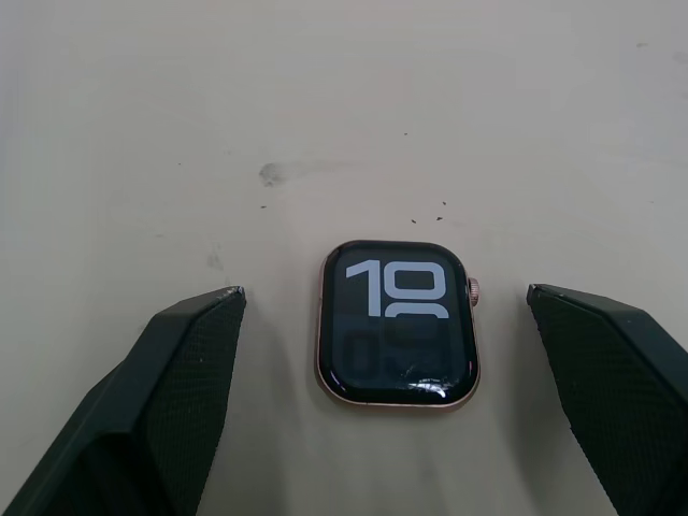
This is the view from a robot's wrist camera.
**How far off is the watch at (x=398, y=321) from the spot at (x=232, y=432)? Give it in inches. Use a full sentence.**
The 3D distance between the spot at (x=232, y=432) and the watch at (x=398, y=321) comes to 1.7 in.

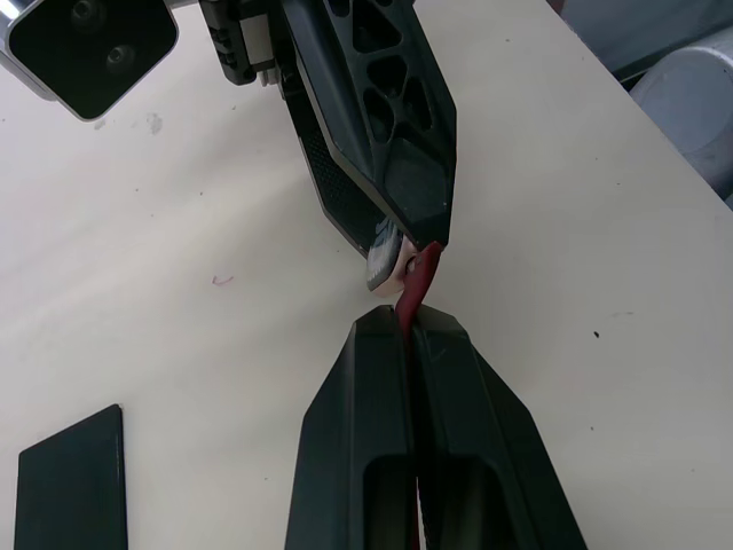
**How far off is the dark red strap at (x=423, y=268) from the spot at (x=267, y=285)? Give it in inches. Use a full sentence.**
The 3D distance between the spot at (x=267, y=285) and the dark red strap at (x=423, y=268) comes to 4.6 in.

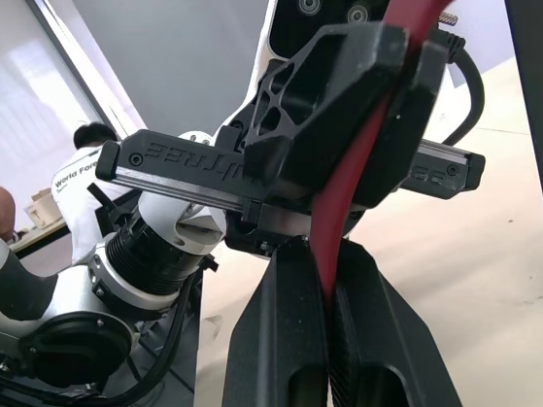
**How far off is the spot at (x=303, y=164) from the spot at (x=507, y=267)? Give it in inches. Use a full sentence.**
The 3D distance between the spot at (x=507, y=267) and the spot at (x=303, y=164) comes to 9.5 in.

